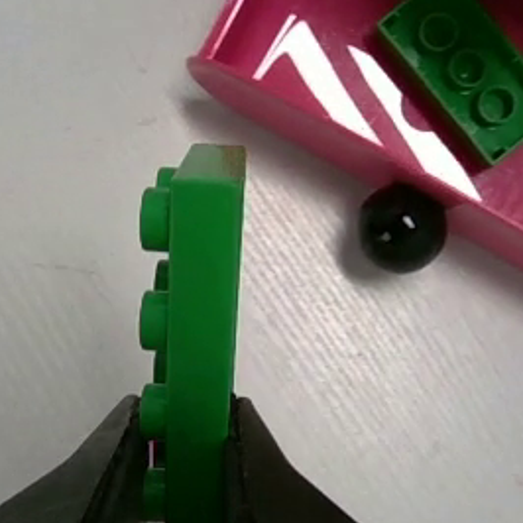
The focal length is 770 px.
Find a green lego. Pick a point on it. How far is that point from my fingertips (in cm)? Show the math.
Where the fingertips would meet: at (188, 416), depth ≈ 14.9 cm
Green lego: at (441, 32), depth ≈ 26.6 cm
Ahead = object depth - fingertip depth = 26.6 - 14.9 = 11.7 cm
Right of the fingertips ≈ 8.3 cm
Down from the fingertips ≈ -12.0 cm
Straight-line distance = sqrt(ahead^2 + right^2 + down^2) = sqrt(11.7^2 + 8.3^2 + (-12.0)^2) = 18.7 cm
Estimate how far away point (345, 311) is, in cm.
28.1
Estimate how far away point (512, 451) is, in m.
0.279
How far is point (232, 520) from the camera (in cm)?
9.5
